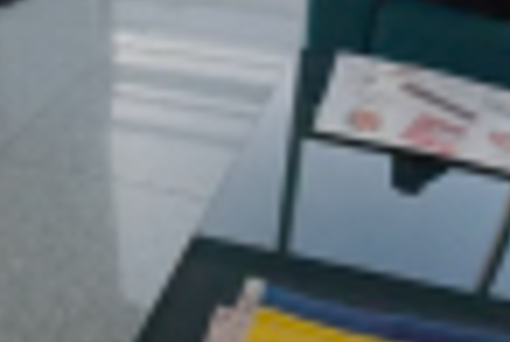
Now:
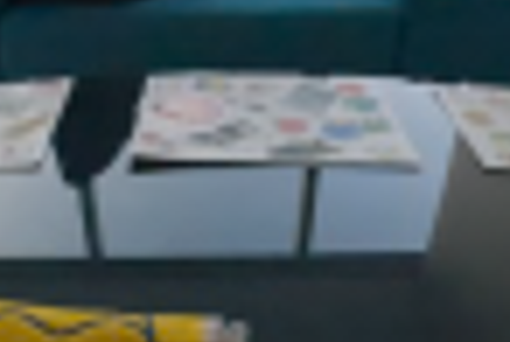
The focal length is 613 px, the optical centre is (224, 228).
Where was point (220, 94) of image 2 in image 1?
out of view
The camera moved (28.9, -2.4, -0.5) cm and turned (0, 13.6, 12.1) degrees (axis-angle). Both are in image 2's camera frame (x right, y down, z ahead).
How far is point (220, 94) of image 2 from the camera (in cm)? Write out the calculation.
Match in image 1: out of view, so can't triangulate
Depth ≈ 51.5 cm
